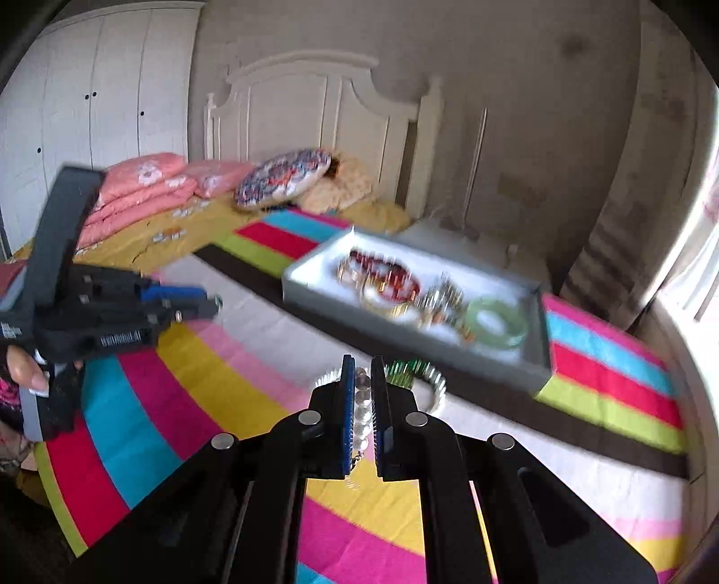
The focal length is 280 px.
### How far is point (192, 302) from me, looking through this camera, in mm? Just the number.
179

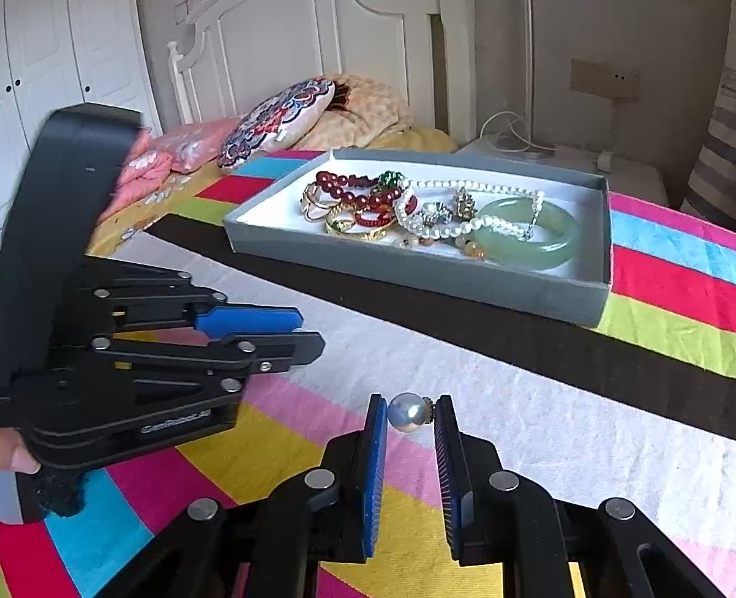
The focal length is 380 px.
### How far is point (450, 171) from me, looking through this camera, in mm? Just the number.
349

